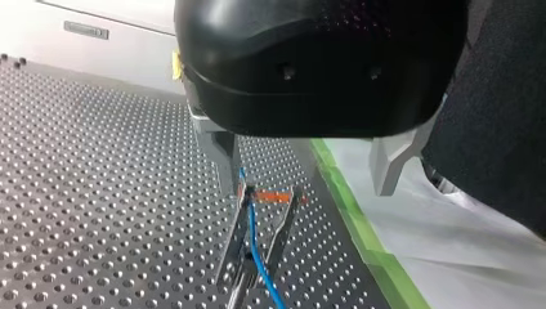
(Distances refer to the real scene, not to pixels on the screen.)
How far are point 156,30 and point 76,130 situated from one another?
2.311ft

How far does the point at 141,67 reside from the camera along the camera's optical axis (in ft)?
3.84

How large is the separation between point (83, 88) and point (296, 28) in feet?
2.31

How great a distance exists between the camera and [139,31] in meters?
1.14

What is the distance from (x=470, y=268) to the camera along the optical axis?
0.52 metres

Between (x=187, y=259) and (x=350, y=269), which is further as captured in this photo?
(x=350, y=269)

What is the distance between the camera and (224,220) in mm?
454

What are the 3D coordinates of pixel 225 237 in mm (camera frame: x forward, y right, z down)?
(423, -56, 77)

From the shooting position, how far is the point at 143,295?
325 mm

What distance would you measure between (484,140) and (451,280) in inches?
15.75

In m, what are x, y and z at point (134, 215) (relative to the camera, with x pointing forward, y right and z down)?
(0.410, -0.149, 0.051)

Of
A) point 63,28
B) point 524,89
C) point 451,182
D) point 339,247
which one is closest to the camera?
point 339,247

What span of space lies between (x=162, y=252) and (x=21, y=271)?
0.11 metres

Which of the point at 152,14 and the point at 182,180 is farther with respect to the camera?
the point at 152,14

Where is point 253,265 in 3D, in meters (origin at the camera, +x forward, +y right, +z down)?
(0.208, -0.013, 0.053)

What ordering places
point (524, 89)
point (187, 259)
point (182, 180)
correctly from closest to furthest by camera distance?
point (187, 259) < point (182, 180) < point (524, 89)

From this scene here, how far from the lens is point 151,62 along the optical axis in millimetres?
1173

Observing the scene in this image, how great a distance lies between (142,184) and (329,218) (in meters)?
0.24

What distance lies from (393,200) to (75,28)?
0.99 metres

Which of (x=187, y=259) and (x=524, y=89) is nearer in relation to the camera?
(x=187, y=259)

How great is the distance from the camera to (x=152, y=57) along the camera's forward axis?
116.9 cm

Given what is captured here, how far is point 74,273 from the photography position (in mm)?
323

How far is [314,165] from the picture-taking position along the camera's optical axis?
674mm
